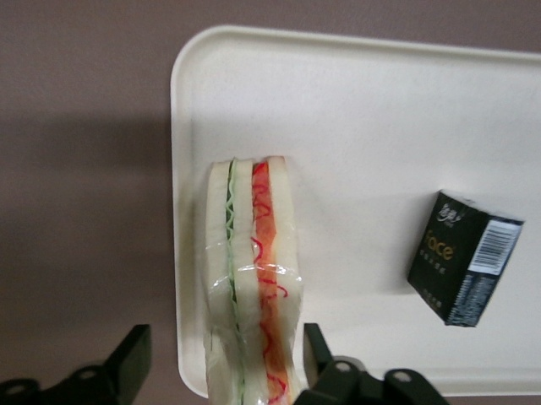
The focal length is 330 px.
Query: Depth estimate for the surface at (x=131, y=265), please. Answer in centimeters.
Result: 23.5 cm
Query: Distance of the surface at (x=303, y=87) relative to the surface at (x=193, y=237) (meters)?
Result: 0.125 m
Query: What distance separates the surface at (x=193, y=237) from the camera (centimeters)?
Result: 23.1 cm
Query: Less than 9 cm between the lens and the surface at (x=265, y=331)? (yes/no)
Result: no
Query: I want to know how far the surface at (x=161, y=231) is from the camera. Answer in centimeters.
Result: 23.0 cm
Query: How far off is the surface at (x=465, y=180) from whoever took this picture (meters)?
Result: 0.234 m
